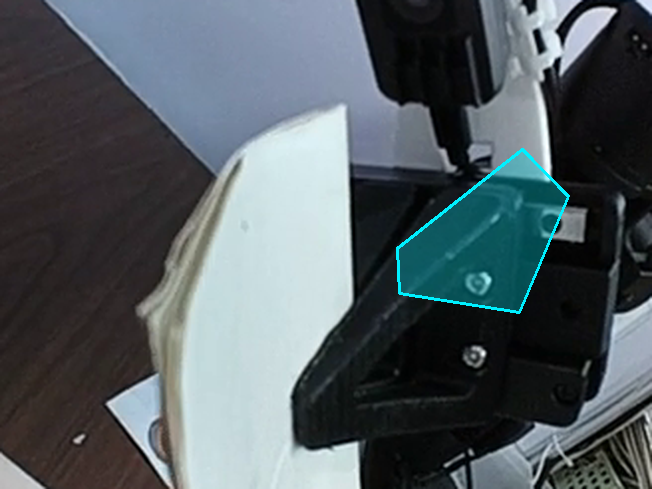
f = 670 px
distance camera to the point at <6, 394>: 31 cm
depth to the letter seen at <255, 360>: 10 cm
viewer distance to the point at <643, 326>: 71 cm
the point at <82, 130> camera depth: 52 cm
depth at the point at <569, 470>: 78 cm
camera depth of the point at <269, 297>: 11 cm
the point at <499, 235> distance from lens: 17 cm
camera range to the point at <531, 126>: 19 cm
